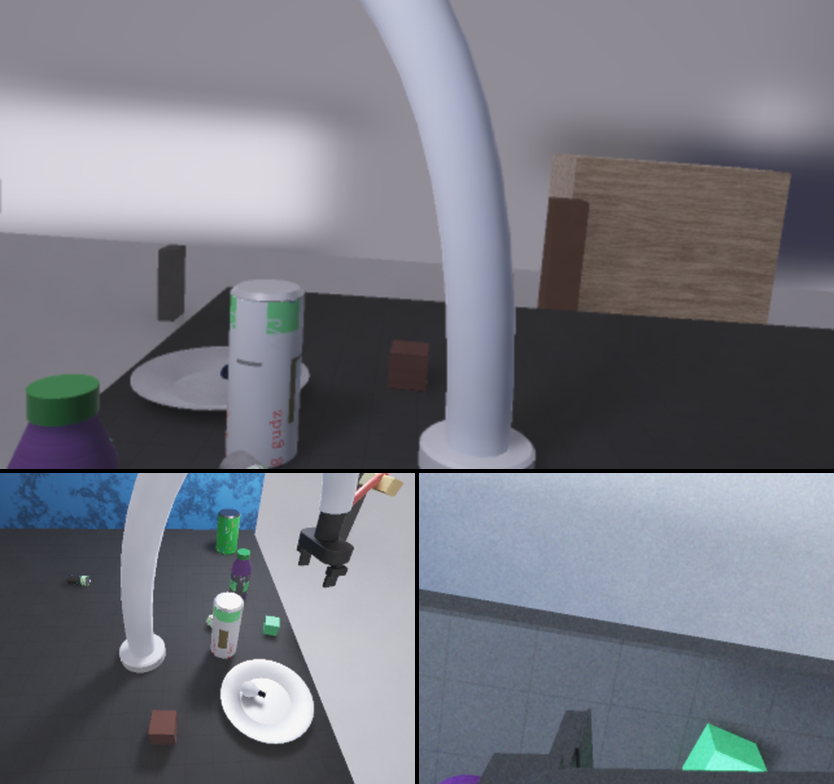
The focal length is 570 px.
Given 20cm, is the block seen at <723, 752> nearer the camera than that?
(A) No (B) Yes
(A)
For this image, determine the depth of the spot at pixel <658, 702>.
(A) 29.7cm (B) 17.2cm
(A)
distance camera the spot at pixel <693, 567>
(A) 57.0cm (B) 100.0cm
(B)
